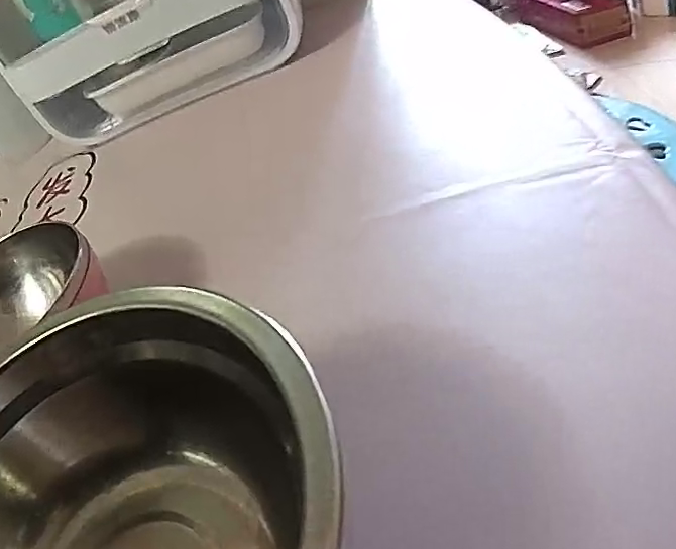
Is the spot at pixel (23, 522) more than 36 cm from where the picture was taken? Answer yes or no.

No.

